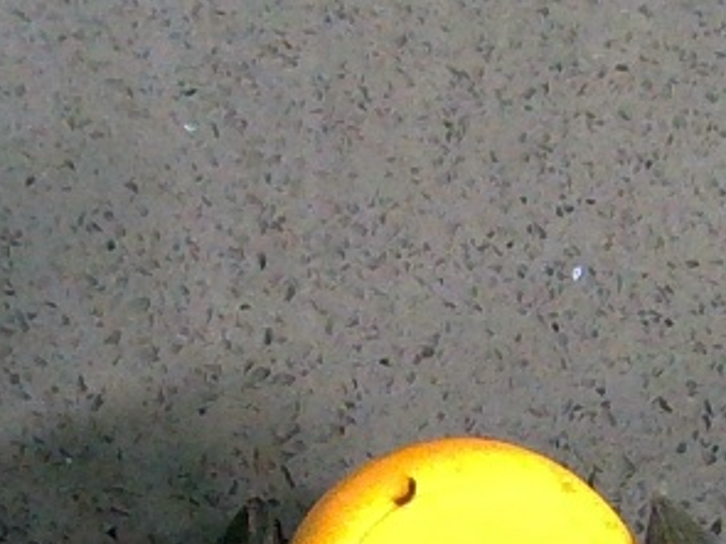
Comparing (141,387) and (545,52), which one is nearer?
(141,387)

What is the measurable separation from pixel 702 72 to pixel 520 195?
55 mm

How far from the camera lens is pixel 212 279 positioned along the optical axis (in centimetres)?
18.2

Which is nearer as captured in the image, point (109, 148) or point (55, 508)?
point (55, 508)

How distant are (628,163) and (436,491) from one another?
128 mm

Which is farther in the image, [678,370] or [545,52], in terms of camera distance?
[545,52]

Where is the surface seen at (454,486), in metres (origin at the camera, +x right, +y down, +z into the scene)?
(0.008, 0.020, 0.090)

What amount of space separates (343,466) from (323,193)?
0.056 m

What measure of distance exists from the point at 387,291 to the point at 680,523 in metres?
0.096

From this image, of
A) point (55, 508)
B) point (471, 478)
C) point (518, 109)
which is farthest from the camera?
point (518, 109)

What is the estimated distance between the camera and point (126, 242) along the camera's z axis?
0.609ft

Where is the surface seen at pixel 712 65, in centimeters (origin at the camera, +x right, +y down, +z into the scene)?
(7.7, -4.5, 21.7)

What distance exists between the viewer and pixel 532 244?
0.190 meters

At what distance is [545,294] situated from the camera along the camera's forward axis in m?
0.185

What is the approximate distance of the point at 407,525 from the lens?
88 millimetres

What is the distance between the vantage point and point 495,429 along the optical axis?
17.0 cm

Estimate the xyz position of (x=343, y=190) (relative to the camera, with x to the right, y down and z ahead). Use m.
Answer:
(-0.004, -0.016, 0.194)

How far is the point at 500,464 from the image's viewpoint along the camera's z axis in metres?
0.092

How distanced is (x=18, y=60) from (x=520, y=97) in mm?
105

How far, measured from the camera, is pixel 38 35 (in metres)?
0.211

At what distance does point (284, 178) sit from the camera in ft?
0.639

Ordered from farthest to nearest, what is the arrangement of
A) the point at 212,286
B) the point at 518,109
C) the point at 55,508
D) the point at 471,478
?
the point at 518,109 > the point at 212,286 > the point at 55,508 > the point at 471,478

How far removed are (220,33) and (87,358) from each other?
0.262 ft
